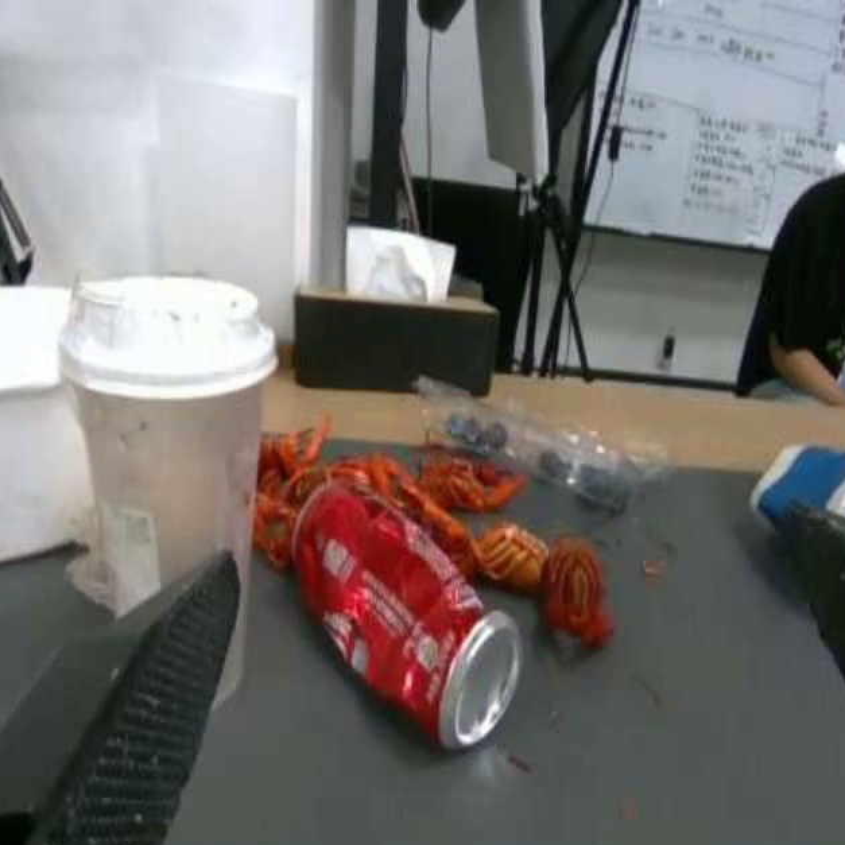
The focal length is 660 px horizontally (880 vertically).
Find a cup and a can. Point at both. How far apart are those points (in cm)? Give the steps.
Cup: at (166, 355), depth ≈ 24.8 cm
Can: at (404, 617), depth ≈ 31.9 cm
Offset in the image plane ≈ 12.1 cm
Depth offset = 31.9 - 24.8 = 7.1 cm
Distance = sqrt(offset in the image plane^2 + depth offset^2) = sqrt(12.1^2 + 7.1^2) = 14.0 cm
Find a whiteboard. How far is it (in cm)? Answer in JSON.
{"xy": [745, 96], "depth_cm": 251.6}
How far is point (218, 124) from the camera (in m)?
0.712
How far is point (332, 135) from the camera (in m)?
0.893
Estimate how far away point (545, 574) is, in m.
0.414
